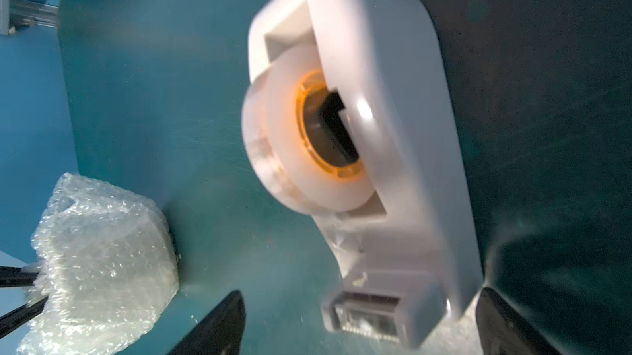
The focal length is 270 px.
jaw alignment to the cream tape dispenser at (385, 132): right 0.008 meters; up 0.062 meters
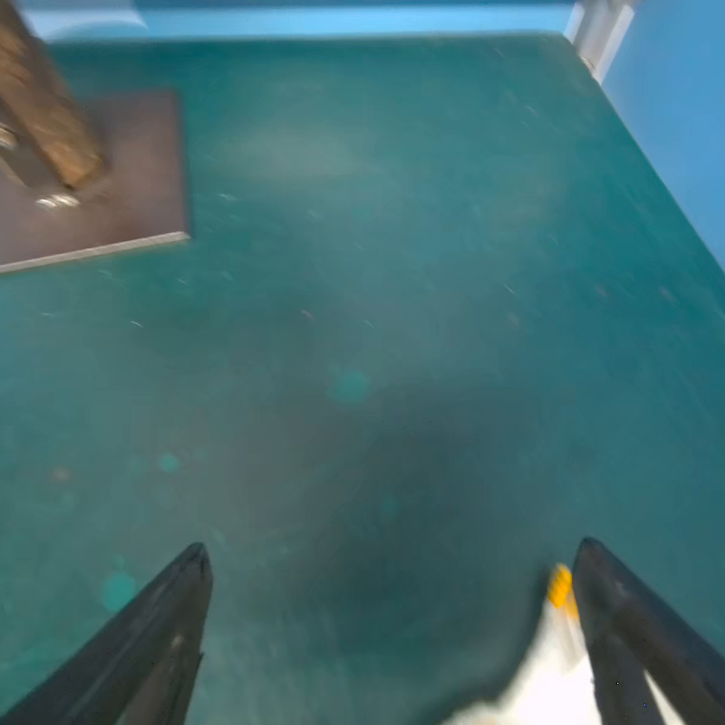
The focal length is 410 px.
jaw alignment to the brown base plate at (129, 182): left 0.168 meters; up 0.059 meters
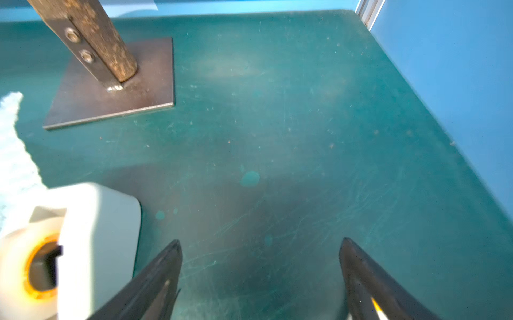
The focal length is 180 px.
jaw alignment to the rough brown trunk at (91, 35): left 0.175 meters; up 0.107 meters
